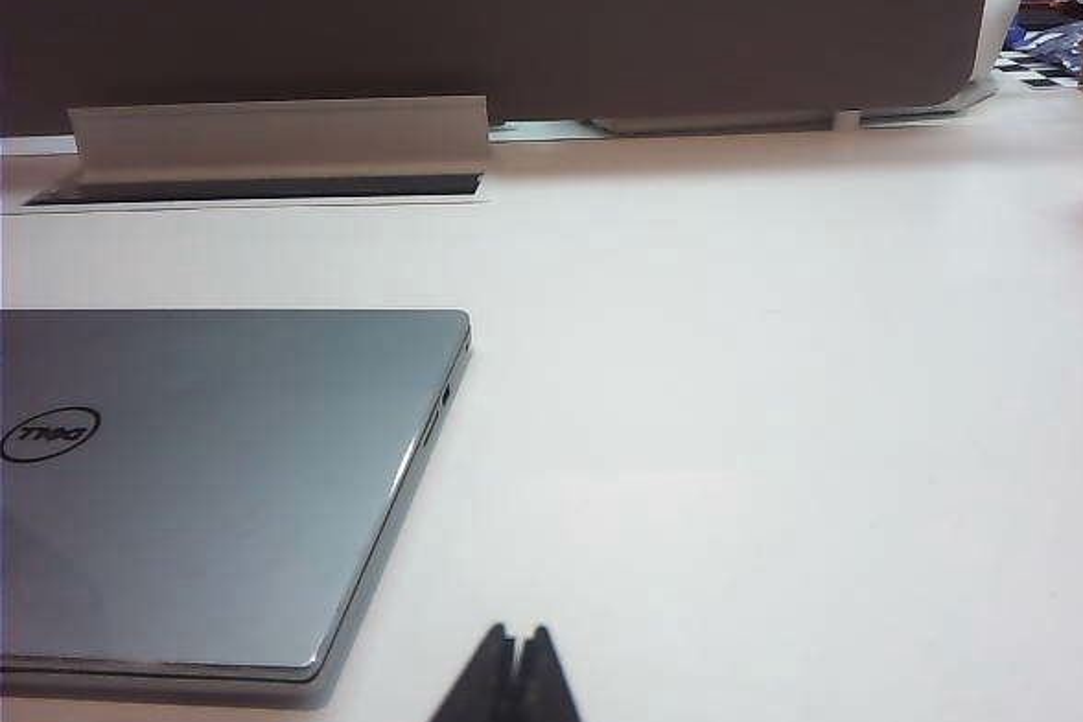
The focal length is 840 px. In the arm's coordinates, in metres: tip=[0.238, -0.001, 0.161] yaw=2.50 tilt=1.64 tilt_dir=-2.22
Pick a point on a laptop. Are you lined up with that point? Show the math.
Laptop: pixel (210, 470)
Going straight down, the gripper lands: below the image
Offset right in the image ≈ -0.157 m
Offset up in the image ≈ 0.206 m
Image right, in the arm's axes = (cos(yaw), sin(yaw)) = (cos(2.50), sin(2.50)) = (-0.801, 0.598)
Image up, in the arm's axes = (-sin(yaw), cos(yaw)) = (-0.598, -0.801)
Move = offset right * image right + offset up * image up = -0.157 * (-0.801, 0.598) + 0.206 * (-0.598, -0.801) = (0.003, -0.259) m
New position = tip + move = (0.238, -0.001) + (0.003, -0.259) = (0.241, -0.260) m
Length of the move = sqrt(0.003^2 + (-0.259)^2) = 0.259 m
Lined up (within 0.02 m)? 0.259 >= 0.02, so no
